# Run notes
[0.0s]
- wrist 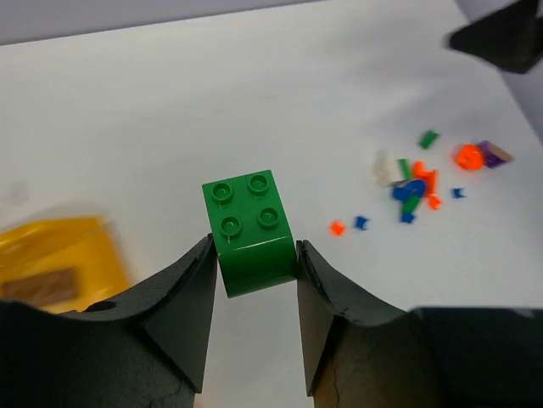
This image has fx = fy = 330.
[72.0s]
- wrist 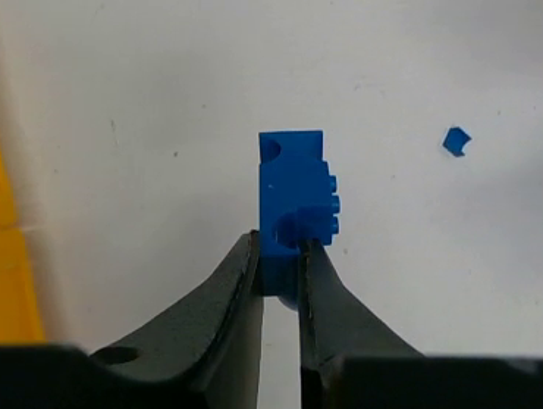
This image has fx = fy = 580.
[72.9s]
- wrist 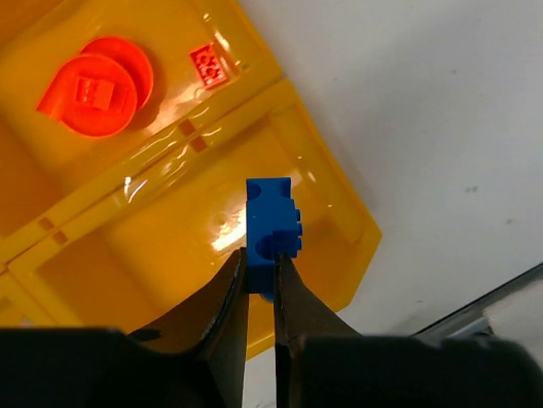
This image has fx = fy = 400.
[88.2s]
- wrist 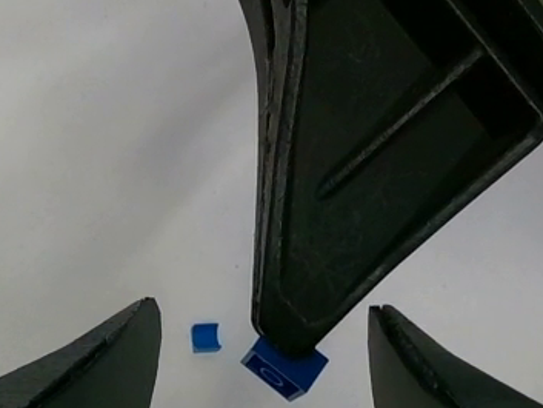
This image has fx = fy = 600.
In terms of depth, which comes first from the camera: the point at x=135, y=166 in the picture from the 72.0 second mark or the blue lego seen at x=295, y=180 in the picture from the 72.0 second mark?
The blue lego seen at x=295, y=180 in the picture from the 72.0 second mark
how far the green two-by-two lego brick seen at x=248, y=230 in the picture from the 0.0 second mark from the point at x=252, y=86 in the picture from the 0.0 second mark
0.378 meters
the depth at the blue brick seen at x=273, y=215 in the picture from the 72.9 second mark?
0.150 meters
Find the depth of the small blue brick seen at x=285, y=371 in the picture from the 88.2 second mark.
0.132 meters
